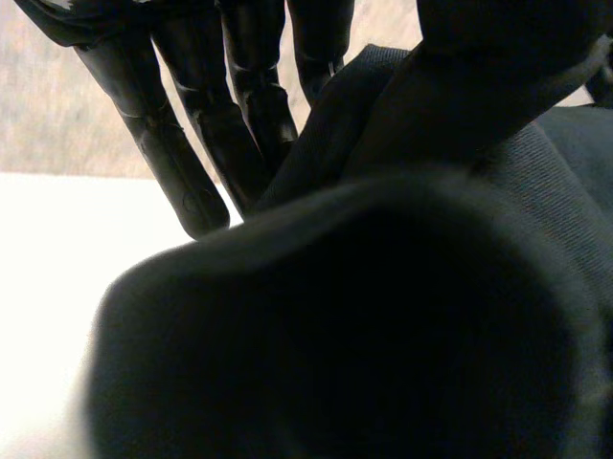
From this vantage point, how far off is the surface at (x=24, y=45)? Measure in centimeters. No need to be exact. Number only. 55
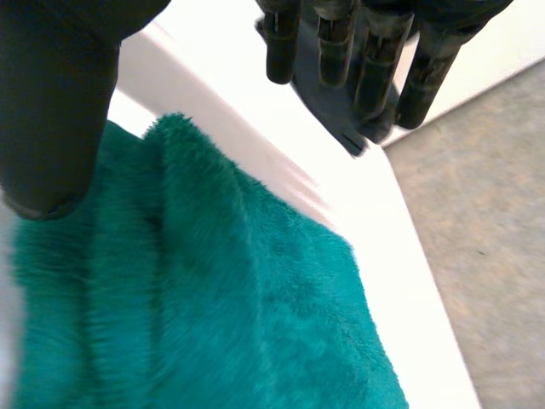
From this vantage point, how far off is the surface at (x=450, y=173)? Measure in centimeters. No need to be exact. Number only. 75
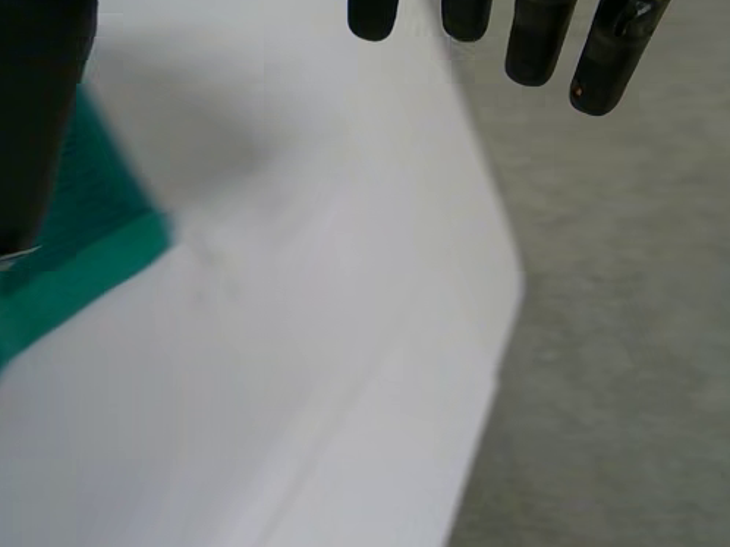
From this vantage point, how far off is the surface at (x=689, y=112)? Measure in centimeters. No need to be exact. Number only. 49
